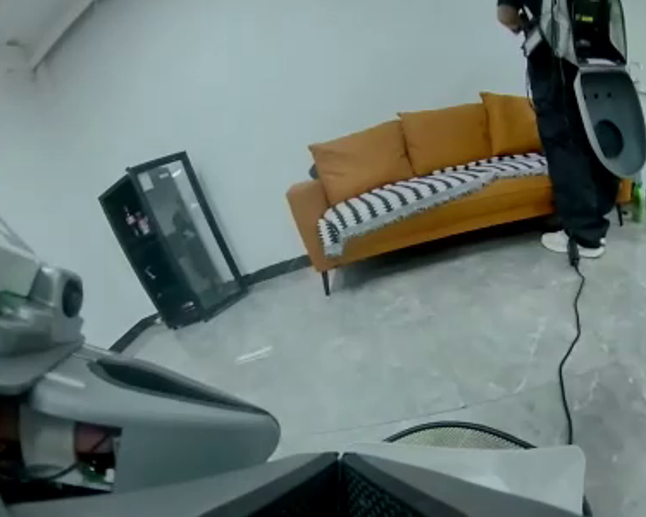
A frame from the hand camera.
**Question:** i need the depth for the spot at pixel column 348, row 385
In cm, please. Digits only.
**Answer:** 65.8

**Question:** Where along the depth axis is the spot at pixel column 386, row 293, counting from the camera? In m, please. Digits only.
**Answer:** 1.091

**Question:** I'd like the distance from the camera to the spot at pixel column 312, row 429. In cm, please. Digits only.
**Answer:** 54.7

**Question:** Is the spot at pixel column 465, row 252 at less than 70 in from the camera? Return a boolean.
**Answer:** True

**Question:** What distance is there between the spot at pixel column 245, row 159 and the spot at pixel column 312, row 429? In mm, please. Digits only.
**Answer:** 1638

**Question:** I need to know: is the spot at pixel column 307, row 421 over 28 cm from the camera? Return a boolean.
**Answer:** True

